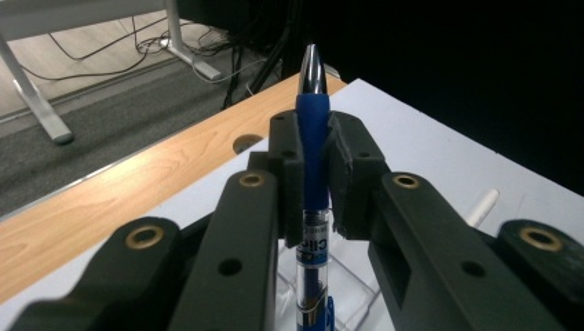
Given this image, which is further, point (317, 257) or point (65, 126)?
point (65, 126)

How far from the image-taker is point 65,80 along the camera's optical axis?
1398 millimetres

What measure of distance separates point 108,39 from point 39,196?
111.8 centimetres

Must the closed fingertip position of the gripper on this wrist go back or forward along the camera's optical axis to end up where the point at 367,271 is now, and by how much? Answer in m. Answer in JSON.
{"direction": "forward", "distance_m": 0.183}

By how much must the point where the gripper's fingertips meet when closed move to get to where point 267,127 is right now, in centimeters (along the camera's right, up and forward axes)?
(-4.1, 5.2, 34.0)

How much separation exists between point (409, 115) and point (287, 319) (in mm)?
369

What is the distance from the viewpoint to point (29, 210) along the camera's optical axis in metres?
0.309

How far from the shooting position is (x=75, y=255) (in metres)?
0.284

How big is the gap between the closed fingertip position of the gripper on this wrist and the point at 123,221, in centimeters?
28.4

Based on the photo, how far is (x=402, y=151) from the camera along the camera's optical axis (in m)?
0.421

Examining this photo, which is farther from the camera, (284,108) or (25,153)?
(25,153)

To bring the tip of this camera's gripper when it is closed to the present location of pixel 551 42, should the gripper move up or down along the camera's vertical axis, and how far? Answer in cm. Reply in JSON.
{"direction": "up", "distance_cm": 19.7}

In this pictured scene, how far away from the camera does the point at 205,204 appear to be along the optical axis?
0.319 metres

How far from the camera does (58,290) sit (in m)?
0.245

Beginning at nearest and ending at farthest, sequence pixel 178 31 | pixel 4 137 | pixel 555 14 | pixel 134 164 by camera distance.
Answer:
pixel 134 164
pixel 555 14
pixel 4 137
pixel 178 31

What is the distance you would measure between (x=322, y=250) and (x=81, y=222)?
30.5cm

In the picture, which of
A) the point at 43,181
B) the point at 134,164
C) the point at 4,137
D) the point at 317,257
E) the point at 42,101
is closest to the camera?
the point at 317,257

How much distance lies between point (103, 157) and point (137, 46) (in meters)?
0.881

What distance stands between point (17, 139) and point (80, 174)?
322 mm

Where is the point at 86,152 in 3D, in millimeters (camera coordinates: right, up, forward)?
(-792, 51, 1140)

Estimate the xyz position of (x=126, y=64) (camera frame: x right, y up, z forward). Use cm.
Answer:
(-87.5, 53.5, 156.4)

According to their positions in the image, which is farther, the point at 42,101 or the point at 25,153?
the point at 42,101

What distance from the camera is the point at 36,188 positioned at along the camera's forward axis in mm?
1011

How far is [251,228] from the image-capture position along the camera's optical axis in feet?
0.198

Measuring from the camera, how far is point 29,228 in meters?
0.296

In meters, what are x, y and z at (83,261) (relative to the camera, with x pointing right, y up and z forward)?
(-0.185, -0.085, 0.263)
